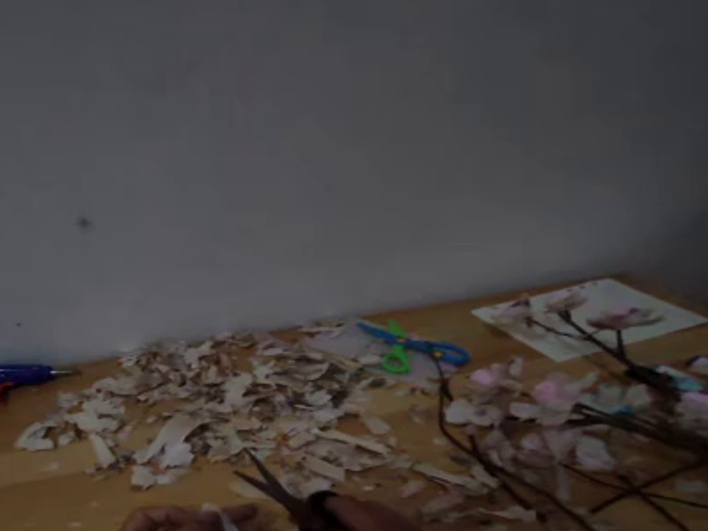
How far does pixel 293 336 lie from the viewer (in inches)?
25.05

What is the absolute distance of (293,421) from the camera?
1.588ft

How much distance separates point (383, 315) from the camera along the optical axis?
705 millimetres

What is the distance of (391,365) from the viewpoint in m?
0.581

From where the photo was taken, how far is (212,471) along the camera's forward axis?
0.419 metres

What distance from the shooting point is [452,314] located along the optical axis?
0.711 m

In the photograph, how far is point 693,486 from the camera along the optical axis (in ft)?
1.483

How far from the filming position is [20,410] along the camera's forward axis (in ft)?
1.560
